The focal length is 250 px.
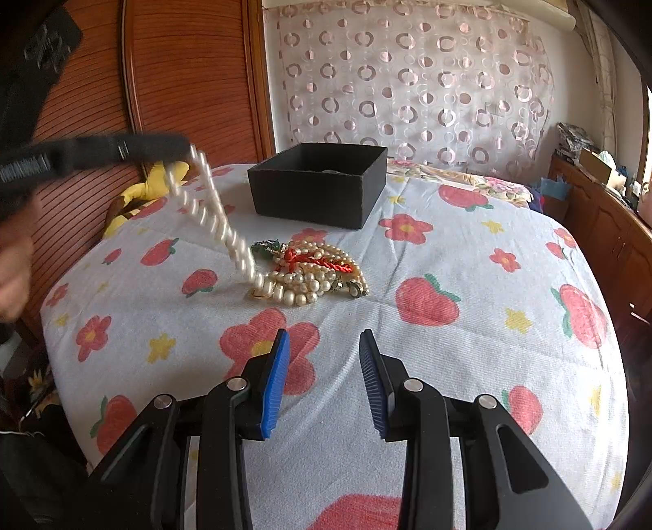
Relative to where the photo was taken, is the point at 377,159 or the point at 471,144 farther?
the point at 471,144

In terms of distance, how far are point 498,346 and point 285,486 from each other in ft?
0.496

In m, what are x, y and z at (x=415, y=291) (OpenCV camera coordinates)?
(0.066, 0.012, 0.176)

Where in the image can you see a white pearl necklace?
[212,208]

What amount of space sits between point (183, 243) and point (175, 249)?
1.3 centimetres

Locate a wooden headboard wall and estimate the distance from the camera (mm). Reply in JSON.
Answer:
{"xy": [183, 82], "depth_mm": 663}

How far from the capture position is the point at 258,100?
1.085 meters

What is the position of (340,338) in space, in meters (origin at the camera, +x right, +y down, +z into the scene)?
(0.009, 0.039, 0.151)

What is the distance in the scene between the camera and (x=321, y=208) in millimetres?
241

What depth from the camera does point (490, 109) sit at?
125.9 centimetres

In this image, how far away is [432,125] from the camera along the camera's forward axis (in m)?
1.567

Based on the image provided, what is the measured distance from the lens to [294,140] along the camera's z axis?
209.6cm

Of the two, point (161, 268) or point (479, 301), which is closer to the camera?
point (479, 301)

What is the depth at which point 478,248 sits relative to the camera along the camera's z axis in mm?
212

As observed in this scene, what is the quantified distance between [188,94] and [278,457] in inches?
45.91

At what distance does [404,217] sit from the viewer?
0.258 metres

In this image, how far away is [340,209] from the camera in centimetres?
23.4

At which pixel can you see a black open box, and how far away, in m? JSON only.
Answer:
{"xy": [318, 184], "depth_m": 0.224}

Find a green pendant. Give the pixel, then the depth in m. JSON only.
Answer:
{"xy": [267, 248], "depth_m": 0.215}

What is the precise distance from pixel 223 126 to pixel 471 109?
1.716 meters
